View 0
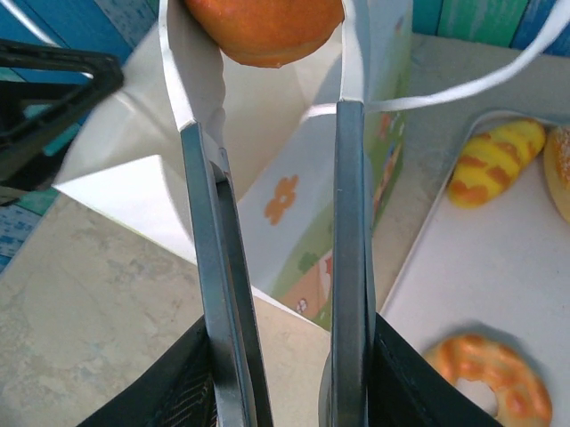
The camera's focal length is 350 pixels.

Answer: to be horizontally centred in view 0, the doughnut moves left.
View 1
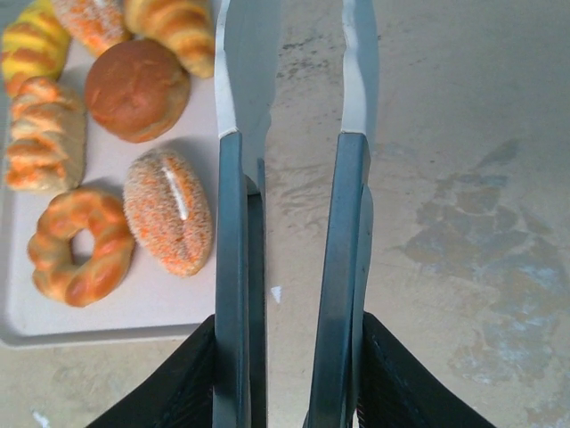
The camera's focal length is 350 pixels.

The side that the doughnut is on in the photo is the left.
